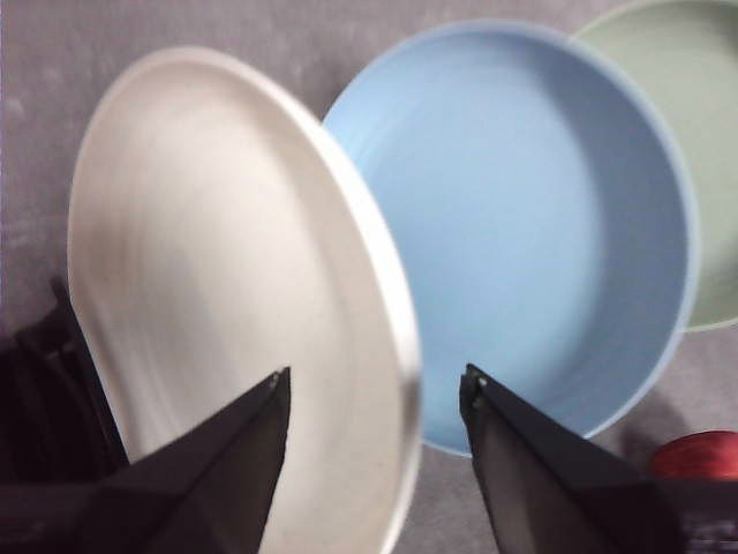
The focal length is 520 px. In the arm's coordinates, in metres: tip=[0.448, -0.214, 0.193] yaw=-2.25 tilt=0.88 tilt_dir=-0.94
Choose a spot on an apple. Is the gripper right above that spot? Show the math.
Apple: at (706, 455)
Spot straight below the gripper: (338, 420)
Offset right in the picture ≈ 0.248 m
Offset up in the picture ≈ 0.013 m (measured parallel to the ground, though from here the point appears below the landing spot)
Picture right, in the arm's axes = (cos(yaw), sin(yaw)) = (cos(-2.25), sin(-2.25)) = (-0.628, -0.778)
Picture up, in the arm's axes = (-sin(yaw), cos(yaw)) = (0.778, -0.628)
Move = offset right × picture right + offset up × picture up = 0.248 × (-0.628, -0.778) + 0.013 × (0.778, -0.628) = (-0.146, -0.201) m
Goal = tip + move = (0.448, -0.214) + (-0.146, -0.201) = (0.302, -0.415) m
Length of the move = √((-0.146)² + (-0.201)²) = 0.248 m
Lined up (within 0.02 m)? 0.248 ≥ 0.02, so no
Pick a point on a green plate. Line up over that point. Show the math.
Green plate: at (675, 46)
Spot straight below the gripper: (338, 420)
Offset right in the picture ≈ 0.201 m
Offset up in the picture ≈ 0.234 m
Picture right, in the arm's axes = (cos(yaw), sin(yaw)) = (cos(-2.25), sin(-2.25)) = (-0.628, -0.778)
Picture up, in the arm's axes = (-sin(yaw), cos(yaw)) = (0.778, -0.628)
Move = offset right × picture right + offset up × picture up = 0.201 × (-0.628, -0.778) + 0.234 × (0.778, -0.628) = (0.056, -0.303) m
Goal = tip + move = (0.448, -0.214) + (0.056, -0.303) = (0.504, -0.517) m
Length of the move = √(0.056² + (-0.303)²) = 0.308 m
Lined up already (within 0.02 m)? 0.308 ≥ 0.02, so no
